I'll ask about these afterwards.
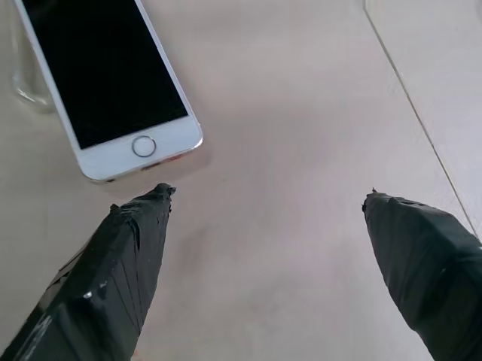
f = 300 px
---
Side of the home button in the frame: left.
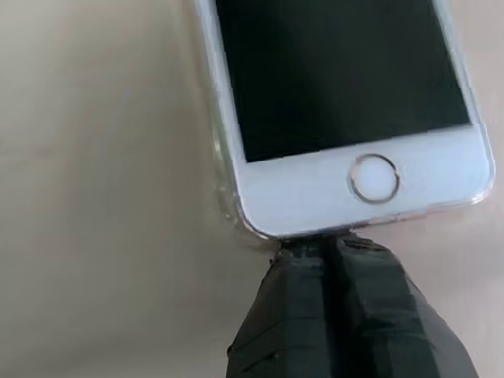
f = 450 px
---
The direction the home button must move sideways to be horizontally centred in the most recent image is left.
